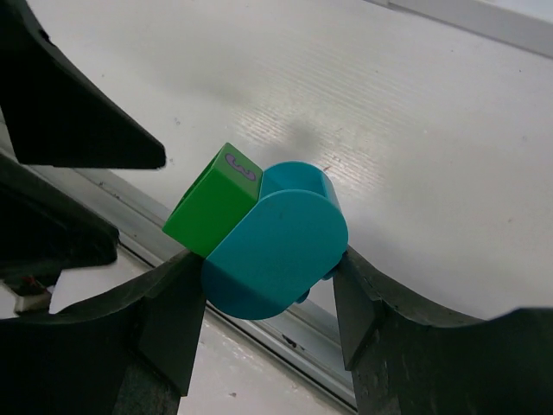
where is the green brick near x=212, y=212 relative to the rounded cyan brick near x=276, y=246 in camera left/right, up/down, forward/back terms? Left: 0.022 m, then up: 0.012 m, then back: 0.004 m
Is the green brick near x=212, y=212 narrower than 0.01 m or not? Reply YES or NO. NO
